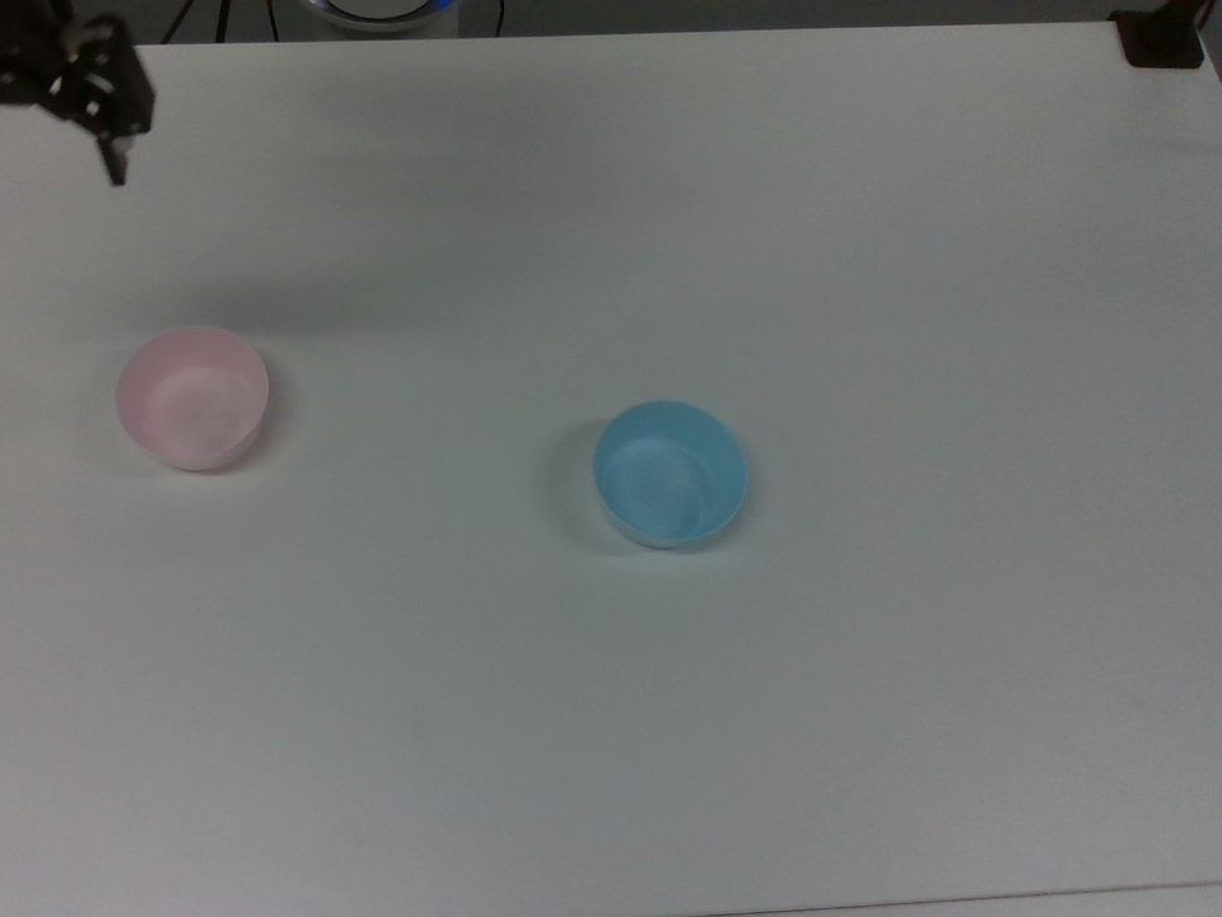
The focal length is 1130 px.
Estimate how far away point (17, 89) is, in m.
0.574
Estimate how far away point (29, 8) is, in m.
0.537
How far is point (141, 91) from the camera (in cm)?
61.1
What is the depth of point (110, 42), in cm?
56.5
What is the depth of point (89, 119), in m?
0.602
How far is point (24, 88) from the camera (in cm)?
57.3
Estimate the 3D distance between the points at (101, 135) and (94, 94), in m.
0.022
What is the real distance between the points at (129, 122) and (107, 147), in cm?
2.6
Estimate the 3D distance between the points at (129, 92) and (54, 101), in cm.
3.9
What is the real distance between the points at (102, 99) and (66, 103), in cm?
3.4
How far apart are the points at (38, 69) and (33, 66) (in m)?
0.003
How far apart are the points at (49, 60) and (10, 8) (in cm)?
4.4
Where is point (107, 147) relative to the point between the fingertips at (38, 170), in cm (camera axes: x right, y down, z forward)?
4.9, -0.5, -3.0
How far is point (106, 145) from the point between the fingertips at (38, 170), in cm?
5.8
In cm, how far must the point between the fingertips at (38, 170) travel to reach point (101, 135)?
6.3
